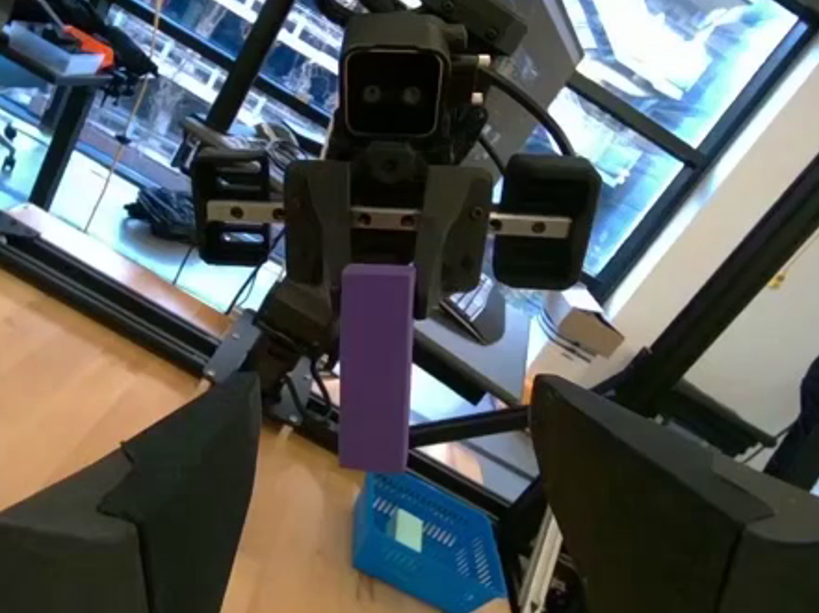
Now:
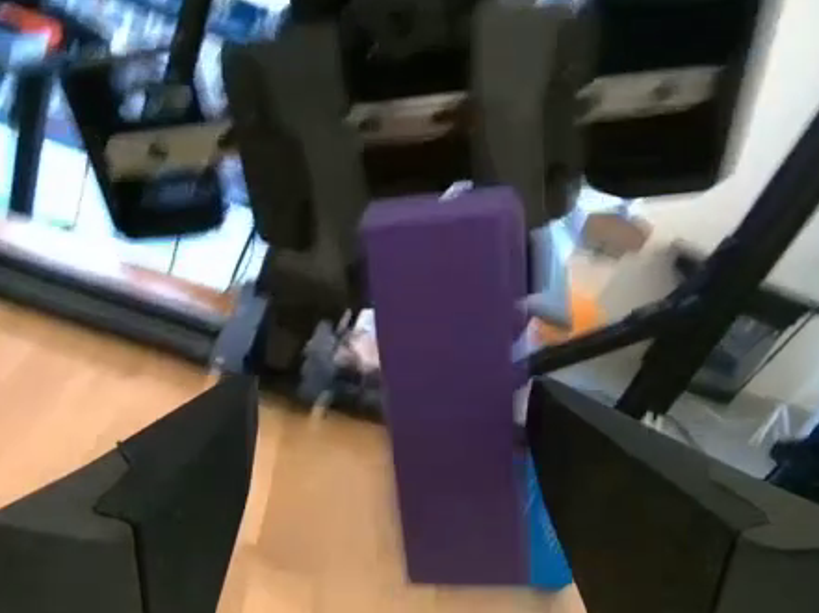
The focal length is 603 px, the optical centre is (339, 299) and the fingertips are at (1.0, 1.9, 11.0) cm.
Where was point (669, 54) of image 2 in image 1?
[544, 206]
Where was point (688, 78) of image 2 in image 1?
[552, 223]
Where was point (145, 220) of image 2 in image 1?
[219, 252]
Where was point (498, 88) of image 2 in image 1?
[433, 211]
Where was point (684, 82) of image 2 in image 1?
[550, 225]
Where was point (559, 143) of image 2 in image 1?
[471, 246]
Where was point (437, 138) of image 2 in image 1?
[406, 232]
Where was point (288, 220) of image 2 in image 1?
[309, 264]
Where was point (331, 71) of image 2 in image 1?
[344, 186]
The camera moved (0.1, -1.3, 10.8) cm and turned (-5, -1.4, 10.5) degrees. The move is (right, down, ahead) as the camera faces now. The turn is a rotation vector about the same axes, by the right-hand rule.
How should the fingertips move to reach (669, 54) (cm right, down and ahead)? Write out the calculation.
Match in image 1: (544, 206)
Lens distortion: small
Without the rotation = (544, 206) rotated by (5, 1.4, -10.5) degrees = (539, 112)
Disparity in x = 539 - 669 = -130 px
Pixels from centre = 539 - 339 = 200 px
Depth = (focal length · move right - pixels from centre · move ahead) / disparity = (603 · 0.1 - 200 · 10.8) / (-130) = (60.3 - 2160) / (-130) = -2099.7 / (-130) = 16.2 cm
Right of the camera ≈ 9.0 cm
Down from the camera ≈ -6.7 cm
Offset = (right, down, depth) - fingertips = (9.0, -6.7, 16.2) - (1.0, 1.9, 11.0) = (8.0, -8.6, 5.2) cm
Is that point where the fingertips would close? no
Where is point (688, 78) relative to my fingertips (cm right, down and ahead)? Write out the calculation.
Match in image 1: (552, 223)
Lens distortion: small
Without the rotation = (552, 223) rotated by (5, 1.4, -10.5) degrees = (550, 128)
Disparity in x = 550 - 688 = -138 px
Pixels from centre = 550 - 339 = 211 px
Depth = (focal length · move right - pixels from centre · move ahead) / disparity = (603 · 0.1 - 211 · 10.8) / (-138) = (60.3 - 2278.8) / (-138) = -2218.5 / (-138) = 16.1 cm
Right of the camera = (x - centre x) · depth / focal length = (688 - 339) · 16.1 / 603 = 9.3 cm
Down from the camera = (y - centre y) · depth / focal length = (78 - 299) · 16.1 / 603 = -5.9 cm
Offset = (right, down, depth) - fingertips = (9.3, -5.9, 16.1) - (1.0, 1.9, 11.0) = (8.3, -7.8, 5.1) cm
Is that point where the fingertips would close? no
